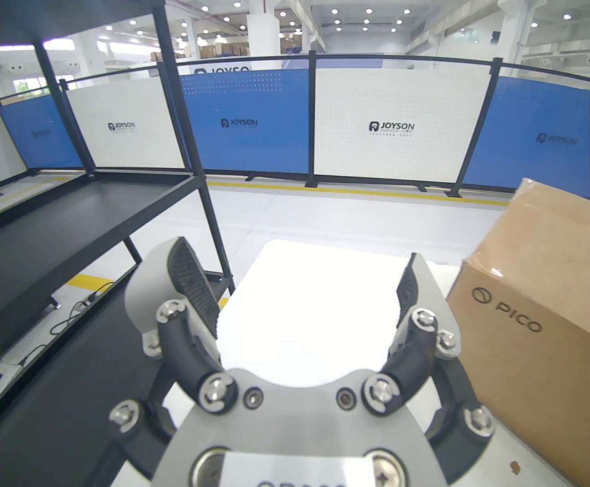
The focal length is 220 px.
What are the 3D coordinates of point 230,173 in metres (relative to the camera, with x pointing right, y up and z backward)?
(-0.817, 0.822, -2.567)

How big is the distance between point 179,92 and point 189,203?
73.83 inches

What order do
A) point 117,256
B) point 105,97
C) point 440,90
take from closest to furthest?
point 117,256 → point 440,90 → point 105,97

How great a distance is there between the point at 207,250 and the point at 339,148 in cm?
159.9

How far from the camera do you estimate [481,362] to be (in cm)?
23.2

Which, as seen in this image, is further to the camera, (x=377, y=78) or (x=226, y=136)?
(x=226, y=136)

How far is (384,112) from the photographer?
1961mm

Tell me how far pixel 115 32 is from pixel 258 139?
2.823 meters

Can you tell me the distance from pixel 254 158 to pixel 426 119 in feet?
5.668

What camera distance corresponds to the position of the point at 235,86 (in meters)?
2.026

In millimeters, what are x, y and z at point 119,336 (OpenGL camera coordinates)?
(-495, -254, -574)

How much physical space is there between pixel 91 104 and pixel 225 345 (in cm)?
350.1

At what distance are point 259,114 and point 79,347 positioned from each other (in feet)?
7.309

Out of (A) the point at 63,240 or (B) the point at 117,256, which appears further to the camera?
(B) the point at 117,256

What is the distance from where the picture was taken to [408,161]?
2182mm

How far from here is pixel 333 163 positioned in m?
2.306

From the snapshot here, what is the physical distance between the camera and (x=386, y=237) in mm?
1652

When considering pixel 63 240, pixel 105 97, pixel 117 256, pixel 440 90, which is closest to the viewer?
pixel 63 240

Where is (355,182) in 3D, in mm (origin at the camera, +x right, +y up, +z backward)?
(606, 664, -2411)

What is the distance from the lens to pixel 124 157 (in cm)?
266.3

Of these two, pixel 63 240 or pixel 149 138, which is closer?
pixel 63 240

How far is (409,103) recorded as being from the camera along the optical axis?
188.9 centimetres

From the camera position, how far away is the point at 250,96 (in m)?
2.055
